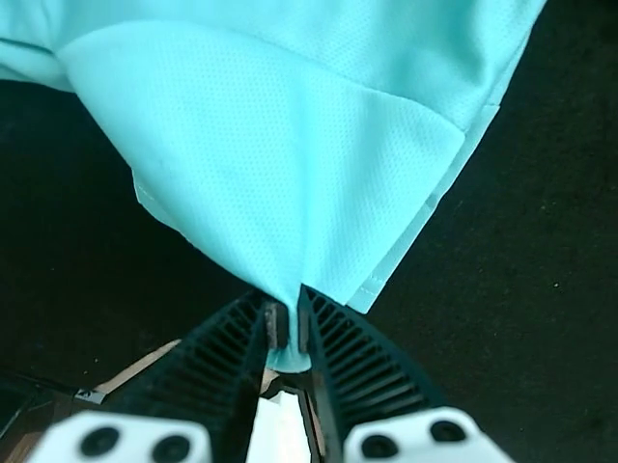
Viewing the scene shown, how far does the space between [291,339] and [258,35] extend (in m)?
0.098

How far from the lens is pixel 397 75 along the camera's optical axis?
6.03 inches

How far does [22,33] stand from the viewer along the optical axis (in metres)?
0.151

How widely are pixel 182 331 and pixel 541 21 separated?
0.206 meters

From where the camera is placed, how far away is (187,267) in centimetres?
20.8

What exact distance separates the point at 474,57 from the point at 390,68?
27 millimetres

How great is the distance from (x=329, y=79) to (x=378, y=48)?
2.0cm

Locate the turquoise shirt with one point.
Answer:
[281,184]

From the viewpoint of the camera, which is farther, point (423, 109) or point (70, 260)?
point (70, 260)

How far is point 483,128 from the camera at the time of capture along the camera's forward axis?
6.74 inches

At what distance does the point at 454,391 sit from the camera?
23.2 centimetres

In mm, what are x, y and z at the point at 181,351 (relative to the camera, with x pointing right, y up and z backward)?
(-27, -28, -98)

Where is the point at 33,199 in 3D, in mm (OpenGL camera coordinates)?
(-121, 12, -197)

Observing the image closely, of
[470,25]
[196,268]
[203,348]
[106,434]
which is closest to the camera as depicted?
[106,434]

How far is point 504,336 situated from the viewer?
8.56 inches

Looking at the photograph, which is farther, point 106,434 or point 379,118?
point 379,118

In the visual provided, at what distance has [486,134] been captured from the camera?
176mm

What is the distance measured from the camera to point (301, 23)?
14.8cm
